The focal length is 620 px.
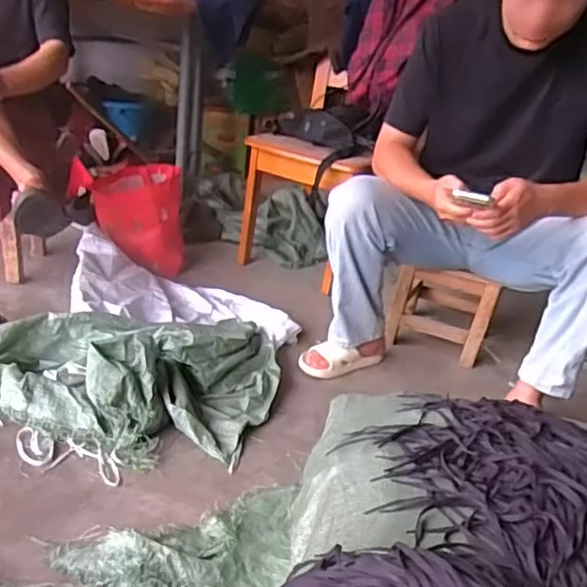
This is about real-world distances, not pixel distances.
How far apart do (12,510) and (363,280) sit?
1.00m

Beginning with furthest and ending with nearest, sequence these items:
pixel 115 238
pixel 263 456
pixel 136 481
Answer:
pixel 115 238 → pixel 263 456 → pixel 136 481

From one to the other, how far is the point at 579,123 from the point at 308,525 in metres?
1.14

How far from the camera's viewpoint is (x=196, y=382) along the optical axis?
1470 millimetres

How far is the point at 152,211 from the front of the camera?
7.054 ft

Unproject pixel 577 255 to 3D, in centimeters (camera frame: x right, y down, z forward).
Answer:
(60.0, -5.7, 144.8)

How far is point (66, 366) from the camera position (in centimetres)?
150.6

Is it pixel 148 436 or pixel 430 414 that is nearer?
pixel 430 414

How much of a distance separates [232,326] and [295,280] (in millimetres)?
638

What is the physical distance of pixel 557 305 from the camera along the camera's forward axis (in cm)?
149.6

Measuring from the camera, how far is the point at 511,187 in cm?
135.8

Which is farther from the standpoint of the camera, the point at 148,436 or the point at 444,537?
the point at 148,436

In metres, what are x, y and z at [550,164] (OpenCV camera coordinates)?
(0.583, -0.268, 1.612)

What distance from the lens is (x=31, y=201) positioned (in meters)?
1.39

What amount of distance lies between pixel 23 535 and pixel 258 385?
701 mm

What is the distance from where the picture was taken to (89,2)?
2667mm

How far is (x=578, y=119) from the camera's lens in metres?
1.56

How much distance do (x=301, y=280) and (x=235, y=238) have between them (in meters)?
0.37

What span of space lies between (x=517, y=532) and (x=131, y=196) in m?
1.71

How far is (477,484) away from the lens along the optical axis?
2.765 feet

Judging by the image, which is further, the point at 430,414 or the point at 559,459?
the point at 430,414

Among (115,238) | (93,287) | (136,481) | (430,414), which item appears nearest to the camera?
(430,414)

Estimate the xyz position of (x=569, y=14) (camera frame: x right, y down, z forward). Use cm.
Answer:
(48.6, -47.4, 132.9)
